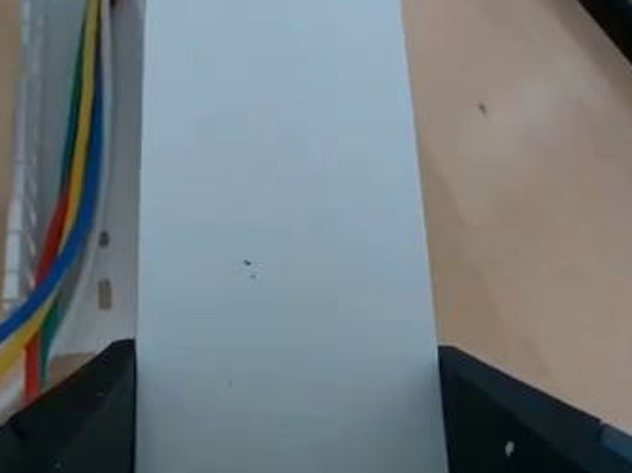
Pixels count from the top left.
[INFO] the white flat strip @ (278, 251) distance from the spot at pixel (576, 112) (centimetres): 27
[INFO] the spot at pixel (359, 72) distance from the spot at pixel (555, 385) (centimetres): 17
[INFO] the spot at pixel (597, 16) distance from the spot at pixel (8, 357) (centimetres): 36
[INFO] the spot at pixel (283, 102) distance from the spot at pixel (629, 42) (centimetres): 32
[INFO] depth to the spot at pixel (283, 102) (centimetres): 11
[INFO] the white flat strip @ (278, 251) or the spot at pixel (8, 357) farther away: spot at pixel (8, 357)
